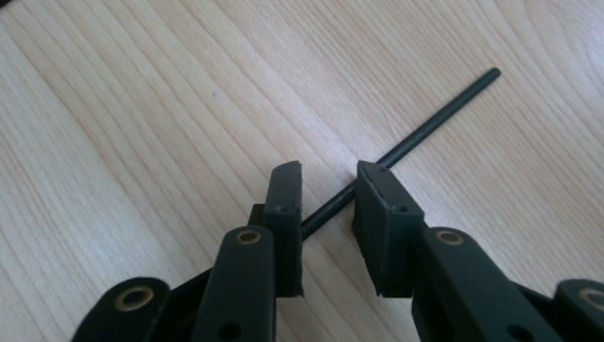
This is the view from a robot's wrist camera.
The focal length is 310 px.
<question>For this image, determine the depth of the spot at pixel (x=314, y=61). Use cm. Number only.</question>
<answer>12.4</answer>
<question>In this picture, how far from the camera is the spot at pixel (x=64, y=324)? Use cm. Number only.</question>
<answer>10.5</answer>
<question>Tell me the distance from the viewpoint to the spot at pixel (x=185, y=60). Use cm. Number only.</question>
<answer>12.5</answer>
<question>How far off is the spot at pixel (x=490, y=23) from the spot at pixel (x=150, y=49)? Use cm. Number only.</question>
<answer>14.1</answer>
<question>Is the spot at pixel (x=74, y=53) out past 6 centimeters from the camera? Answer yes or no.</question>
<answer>Yes.</answer>
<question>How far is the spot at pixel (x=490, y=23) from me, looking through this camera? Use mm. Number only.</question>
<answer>127</answer>
